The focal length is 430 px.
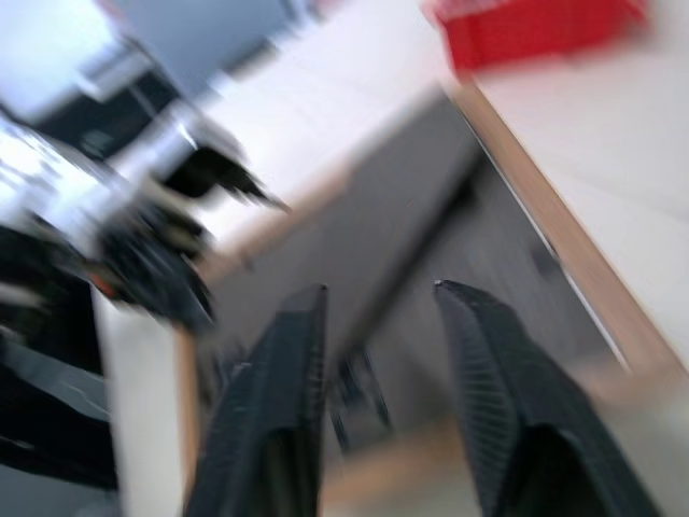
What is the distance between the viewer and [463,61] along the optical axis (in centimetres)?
37.3

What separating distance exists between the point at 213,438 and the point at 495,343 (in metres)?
0.046

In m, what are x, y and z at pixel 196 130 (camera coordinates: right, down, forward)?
(-0.070, -0.062, 0.207)

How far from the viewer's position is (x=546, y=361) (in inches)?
2.62

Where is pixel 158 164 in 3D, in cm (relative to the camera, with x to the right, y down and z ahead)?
(-8.8, -4.6, 20.6)

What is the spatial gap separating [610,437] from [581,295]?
0.244 ft

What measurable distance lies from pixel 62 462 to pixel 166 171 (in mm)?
953

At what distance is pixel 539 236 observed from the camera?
0.476ft

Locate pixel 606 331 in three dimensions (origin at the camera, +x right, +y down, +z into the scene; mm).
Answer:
(75, 20, 118)

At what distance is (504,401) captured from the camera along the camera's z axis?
0.062 meters

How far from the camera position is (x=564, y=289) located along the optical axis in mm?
130

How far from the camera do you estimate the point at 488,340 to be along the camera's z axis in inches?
2.75

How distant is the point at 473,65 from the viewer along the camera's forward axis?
373 mm

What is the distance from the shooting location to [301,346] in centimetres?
7.0

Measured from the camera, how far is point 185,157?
21.1 centimetres
